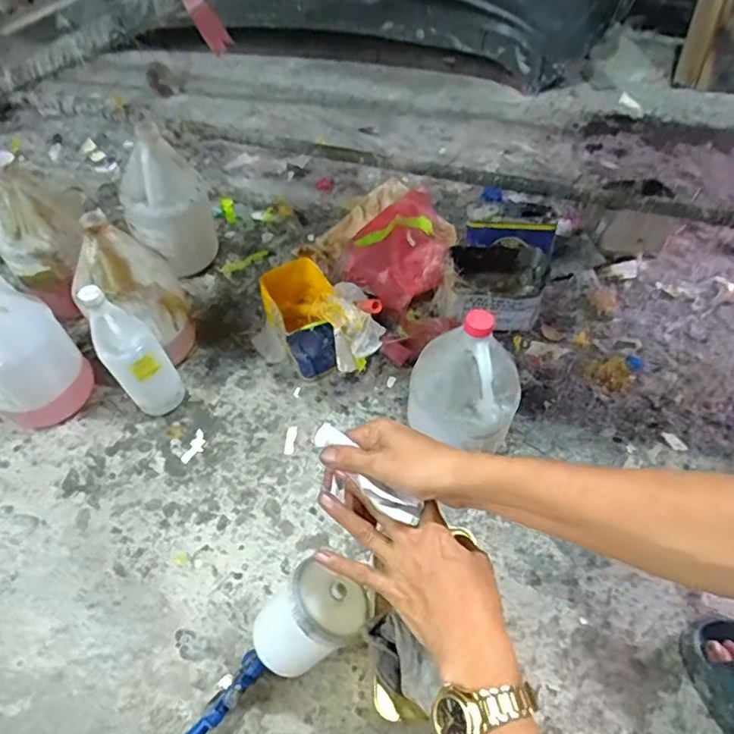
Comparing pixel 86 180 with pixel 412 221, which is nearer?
pixel 412 221

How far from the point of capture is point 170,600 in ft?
2.466

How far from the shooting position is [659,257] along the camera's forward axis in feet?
3.627

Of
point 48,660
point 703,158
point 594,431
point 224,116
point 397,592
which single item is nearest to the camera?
point 397,592

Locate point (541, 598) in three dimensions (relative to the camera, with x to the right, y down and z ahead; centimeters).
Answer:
(24.0, 31.9, 75.4)

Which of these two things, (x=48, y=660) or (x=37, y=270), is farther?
(x=37, y=270)

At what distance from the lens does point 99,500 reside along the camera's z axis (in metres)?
0.834

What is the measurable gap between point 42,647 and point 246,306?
0.624 metres

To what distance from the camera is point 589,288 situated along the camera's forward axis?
3.474 ft

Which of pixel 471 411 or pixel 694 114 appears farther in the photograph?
pixel 694 114

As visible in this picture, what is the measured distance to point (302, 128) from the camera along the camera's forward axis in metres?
1.409

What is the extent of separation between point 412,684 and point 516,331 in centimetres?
68.4

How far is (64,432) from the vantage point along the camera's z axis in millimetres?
905

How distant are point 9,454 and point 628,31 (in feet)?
6.007

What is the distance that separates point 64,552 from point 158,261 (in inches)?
17.77

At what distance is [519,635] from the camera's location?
0.724 metres

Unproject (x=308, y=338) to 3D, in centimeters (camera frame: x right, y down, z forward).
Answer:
(-9.5, -4.7, 89.5)

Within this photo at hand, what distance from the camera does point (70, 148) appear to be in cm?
135.0

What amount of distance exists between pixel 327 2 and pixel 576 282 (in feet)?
3.484

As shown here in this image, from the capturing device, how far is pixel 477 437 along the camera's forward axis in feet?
2.695

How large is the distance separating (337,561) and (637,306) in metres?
0.851

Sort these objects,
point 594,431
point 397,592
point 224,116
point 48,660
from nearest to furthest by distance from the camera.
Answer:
point 397,592, point 48,660, point 594,431, point 224,116

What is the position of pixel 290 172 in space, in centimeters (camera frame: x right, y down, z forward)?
(-18.3, -46.2, 130.0)
